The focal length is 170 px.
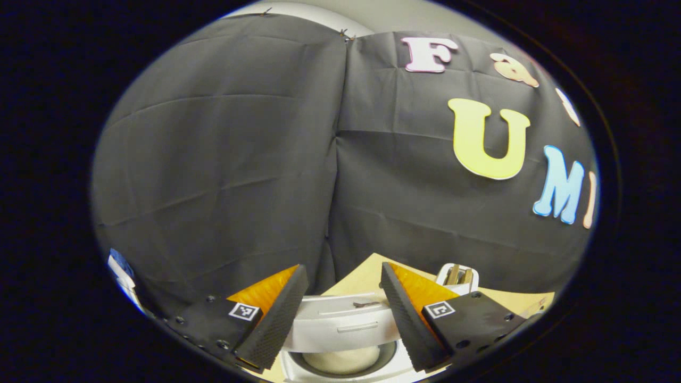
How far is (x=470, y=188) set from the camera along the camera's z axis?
0.431 meters

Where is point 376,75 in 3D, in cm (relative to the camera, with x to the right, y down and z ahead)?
(13.9, -52.9, 50.1)

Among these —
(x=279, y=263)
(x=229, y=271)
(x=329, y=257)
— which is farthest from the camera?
(x=329, y=257)

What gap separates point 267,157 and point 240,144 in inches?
4.27

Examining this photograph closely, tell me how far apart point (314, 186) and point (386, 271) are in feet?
1.817

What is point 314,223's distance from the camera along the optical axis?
704 millimetres

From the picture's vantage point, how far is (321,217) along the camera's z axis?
28.22 inches

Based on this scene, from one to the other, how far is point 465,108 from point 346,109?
17.76 inches

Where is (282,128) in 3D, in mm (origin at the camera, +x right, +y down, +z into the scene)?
(-200, -250, 508)

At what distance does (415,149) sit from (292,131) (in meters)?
0.423

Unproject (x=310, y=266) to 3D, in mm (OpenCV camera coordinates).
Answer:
(-150, 405, 757)

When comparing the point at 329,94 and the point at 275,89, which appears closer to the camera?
the point at 275,89

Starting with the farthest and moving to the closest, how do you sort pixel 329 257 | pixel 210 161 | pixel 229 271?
1. pixel 329 257
2. pixel 229 271
3. pixel 210 161

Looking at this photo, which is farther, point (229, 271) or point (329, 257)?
point (329, 257)

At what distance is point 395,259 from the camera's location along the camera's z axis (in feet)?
2.124

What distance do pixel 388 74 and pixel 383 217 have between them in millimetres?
645

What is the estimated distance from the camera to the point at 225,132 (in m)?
0.400

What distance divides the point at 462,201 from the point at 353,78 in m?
0.673

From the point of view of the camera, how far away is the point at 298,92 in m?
0.490

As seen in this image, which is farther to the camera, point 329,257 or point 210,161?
point 329,257

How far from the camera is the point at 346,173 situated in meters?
0.665

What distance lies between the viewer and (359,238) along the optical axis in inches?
28.19

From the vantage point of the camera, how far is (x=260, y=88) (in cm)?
40.8
